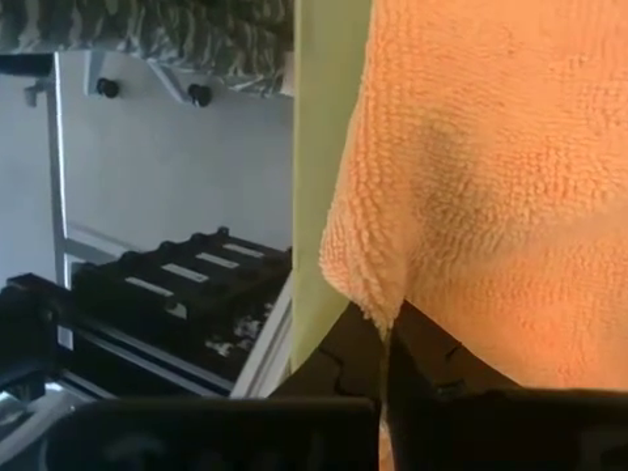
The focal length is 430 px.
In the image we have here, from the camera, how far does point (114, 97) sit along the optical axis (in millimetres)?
1339

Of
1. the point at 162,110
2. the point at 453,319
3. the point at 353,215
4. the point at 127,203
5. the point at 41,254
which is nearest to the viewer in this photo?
the point at 353,215

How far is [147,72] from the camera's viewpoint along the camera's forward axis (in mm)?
1255

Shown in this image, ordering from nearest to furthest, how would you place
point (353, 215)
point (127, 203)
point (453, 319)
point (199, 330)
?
point (353, 215), point (453, 319), point (199, 330), point (127, 203)

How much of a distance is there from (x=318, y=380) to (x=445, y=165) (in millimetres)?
71

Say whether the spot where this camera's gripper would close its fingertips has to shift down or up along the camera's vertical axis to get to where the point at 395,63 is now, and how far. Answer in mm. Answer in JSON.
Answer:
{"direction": "up", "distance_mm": 61}

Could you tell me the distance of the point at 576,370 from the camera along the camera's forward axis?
125 mm

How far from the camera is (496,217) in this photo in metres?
0.12

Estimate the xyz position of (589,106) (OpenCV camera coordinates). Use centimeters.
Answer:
(7.4, -3.5, 11.2)

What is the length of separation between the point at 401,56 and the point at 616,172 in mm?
68

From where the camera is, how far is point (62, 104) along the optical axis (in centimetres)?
145.4

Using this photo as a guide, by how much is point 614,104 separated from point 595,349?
0.07 metres

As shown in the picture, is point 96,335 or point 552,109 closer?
point 552,109

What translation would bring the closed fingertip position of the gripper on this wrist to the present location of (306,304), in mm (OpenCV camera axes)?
(-17, 10, 77)

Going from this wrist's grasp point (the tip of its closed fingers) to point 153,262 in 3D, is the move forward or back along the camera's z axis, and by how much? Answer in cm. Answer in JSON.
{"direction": "forward", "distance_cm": 26.6}

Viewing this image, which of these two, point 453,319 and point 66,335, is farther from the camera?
point 66,335

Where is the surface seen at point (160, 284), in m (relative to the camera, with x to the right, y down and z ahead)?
(-0.120, 0.039, 0.338)

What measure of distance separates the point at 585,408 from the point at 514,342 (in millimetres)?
97

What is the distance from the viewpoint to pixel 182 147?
127.1 cm

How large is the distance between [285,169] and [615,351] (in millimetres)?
1050

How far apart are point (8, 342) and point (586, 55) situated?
37.9cm

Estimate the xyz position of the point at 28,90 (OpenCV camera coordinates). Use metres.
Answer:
(-0.586, -0.297, 0.890)

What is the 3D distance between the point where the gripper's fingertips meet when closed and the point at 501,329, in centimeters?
4.4

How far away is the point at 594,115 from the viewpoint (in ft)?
0.37

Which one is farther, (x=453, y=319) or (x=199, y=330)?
(x=199, y=330)

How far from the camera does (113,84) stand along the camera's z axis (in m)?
1.33

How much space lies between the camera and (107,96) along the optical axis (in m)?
1.32
